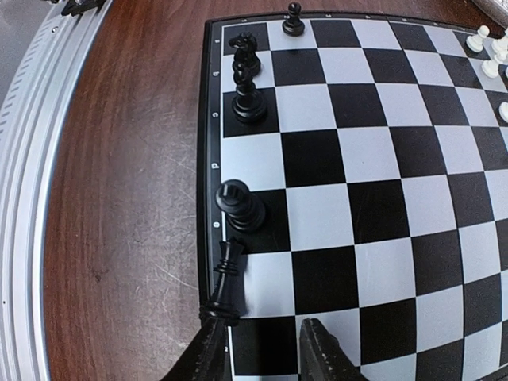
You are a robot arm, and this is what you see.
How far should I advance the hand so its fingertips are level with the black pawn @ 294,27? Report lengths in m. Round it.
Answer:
0.13
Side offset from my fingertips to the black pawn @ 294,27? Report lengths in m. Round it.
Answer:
right 0.02
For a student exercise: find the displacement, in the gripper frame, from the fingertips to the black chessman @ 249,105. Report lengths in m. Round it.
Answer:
left 0.01, up 0.07 and forward 0.08
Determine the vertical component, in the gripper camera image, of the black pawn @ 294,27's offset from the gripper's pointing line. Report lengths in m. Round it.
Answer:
up 0.12
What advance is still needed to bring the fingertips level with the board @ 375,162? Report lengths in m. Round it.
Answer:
0.07
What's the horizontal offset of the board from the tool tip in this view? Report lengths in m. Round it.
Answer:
right 0.06
